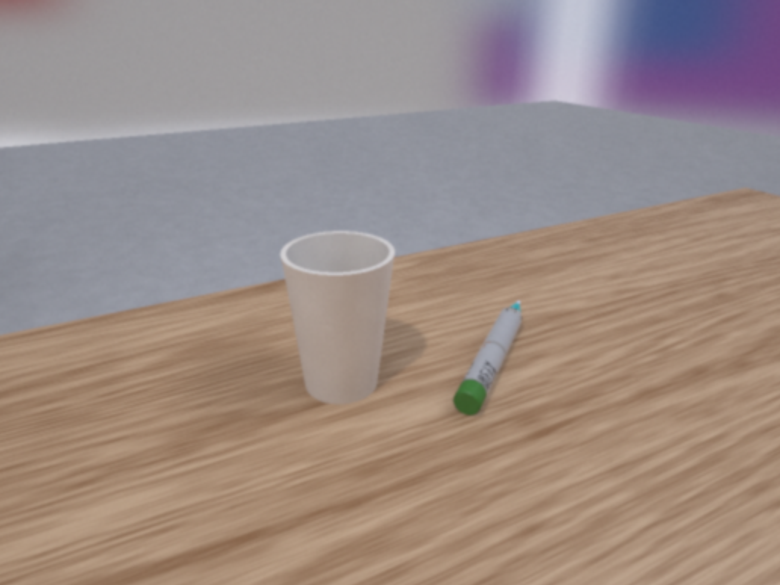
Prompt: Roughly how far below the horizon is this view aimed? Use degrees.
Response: roughly 27 degrees

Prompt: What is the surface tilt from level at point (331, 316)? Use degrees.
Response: roughly 84 degrees

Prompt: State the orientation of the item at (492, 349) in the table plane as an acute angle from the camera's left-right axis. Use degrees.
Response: roughly 66 degrees

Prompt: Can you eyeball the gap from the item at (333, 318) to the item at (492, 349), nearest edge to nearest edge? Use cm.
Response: roughly 5.1 centimetres

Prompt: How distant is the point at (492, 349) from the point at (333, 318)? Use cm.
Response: roughly 12.2 centimetres

